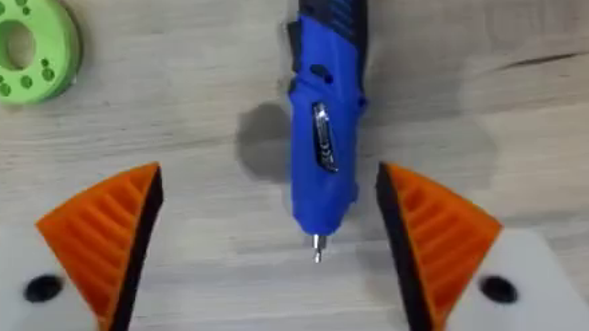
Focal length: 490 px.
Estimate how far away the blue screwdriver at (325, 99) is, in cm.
33.3
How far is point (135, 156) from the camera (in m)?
0.39
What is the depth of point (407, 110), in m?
0.36
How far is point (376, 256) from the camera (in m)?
0.39
